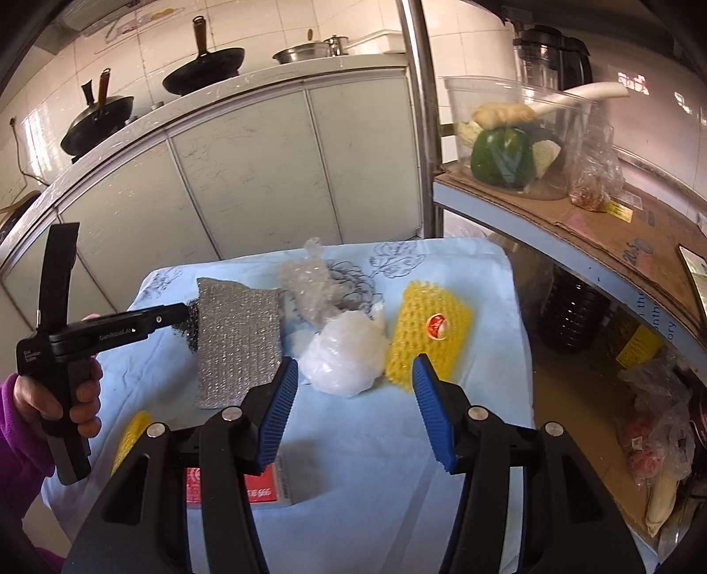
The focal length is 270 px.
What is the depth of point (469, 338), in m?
0.20
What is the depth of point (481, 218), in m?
0.35
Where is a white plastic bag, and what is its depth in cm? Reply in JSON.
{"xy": [342, 361], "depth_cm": 16.4}
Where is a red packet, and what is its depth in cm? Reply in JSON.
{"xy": [268, 489], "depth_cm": 12.4}
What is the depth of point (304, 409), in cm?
18.7
